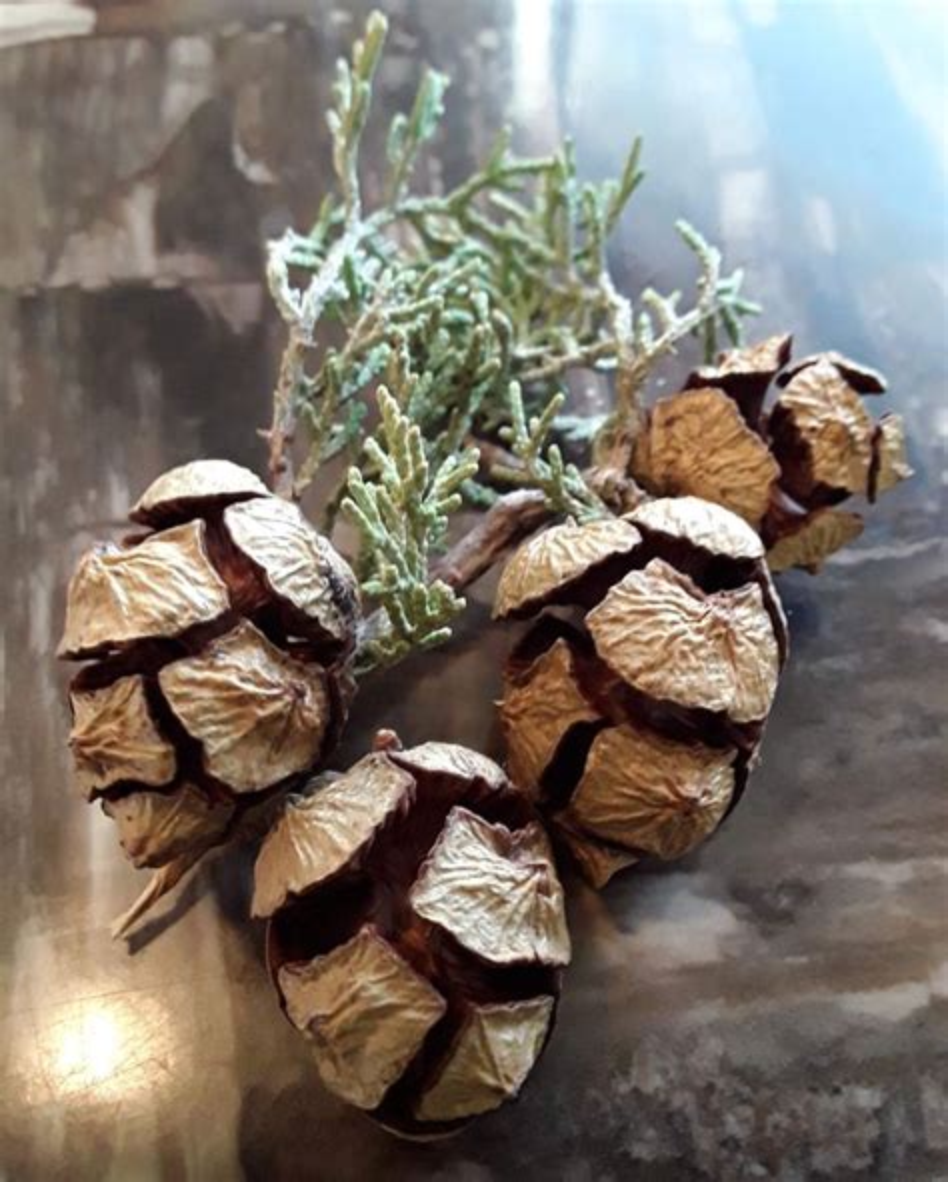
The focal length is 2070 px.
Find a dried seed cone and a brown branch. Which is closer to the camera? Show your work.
Dried seed cone: at (205, 661), depth ≈ 15.9 cm
Brown branch: at (479, 549), depth ≈ 18.7 cm
Compare the depths: 15.9 < 18.7
Closer to the camera: dried seed cone
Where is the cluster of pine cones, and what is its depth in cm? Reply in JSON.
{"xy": [445, 819], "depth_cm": 16.1}
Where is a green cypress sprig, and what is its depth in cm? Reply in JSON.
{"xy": [459, 343], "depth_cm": 19.9}
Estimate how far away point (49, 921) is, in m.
0.183
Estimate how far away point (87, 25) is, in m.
0.237
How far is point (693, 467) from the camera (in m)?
0.183
